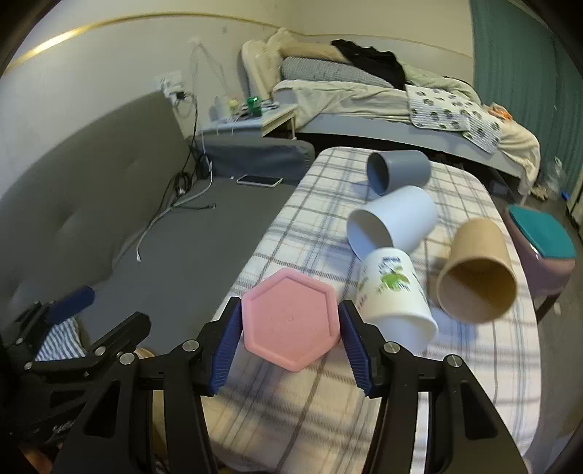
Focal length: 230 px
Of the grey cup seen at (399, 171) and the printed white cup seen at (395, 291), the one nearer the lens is the printed white cup.
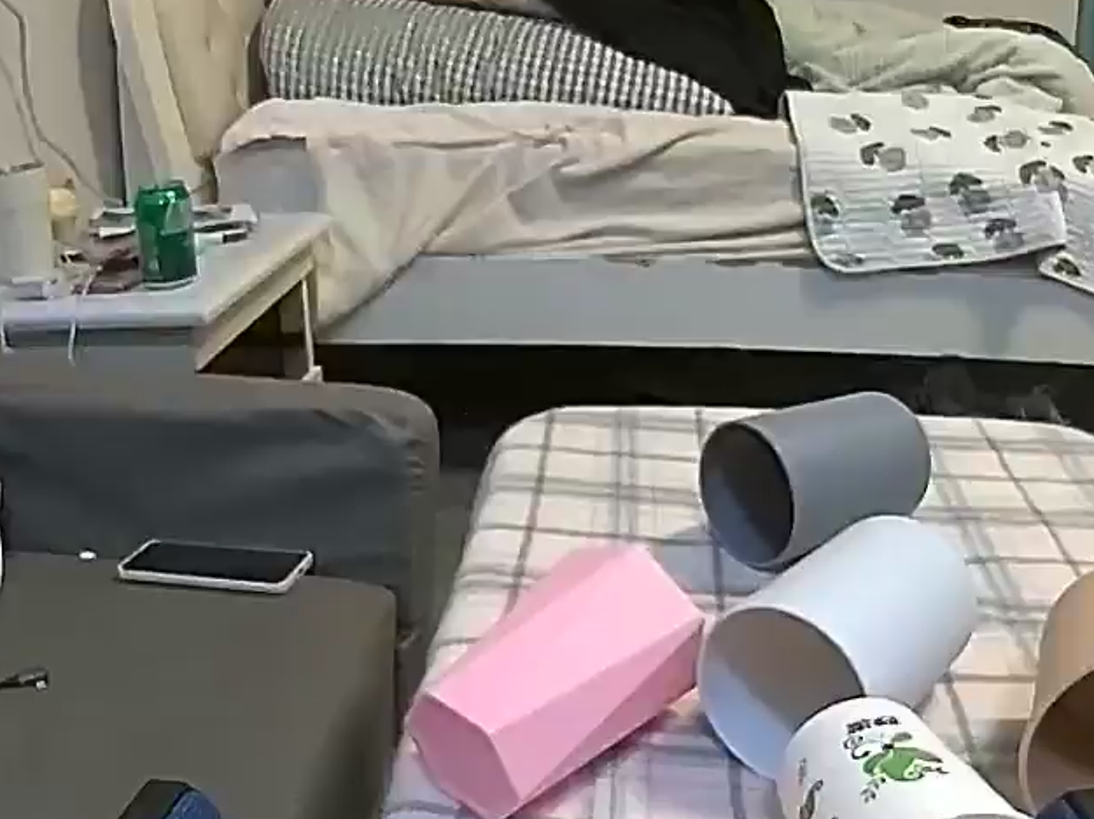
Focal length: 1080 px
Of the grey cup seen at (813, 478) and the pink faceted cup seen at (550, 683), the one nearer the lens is the pink faceted cup.
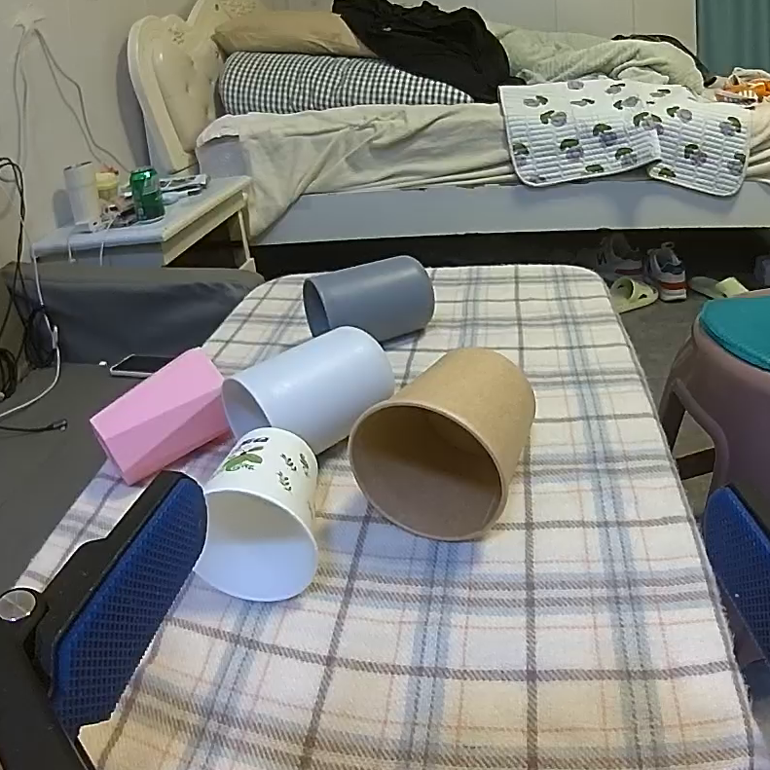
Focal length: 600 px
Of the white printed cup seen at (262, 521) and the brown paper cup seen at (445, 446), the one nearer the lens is the white printed cup.
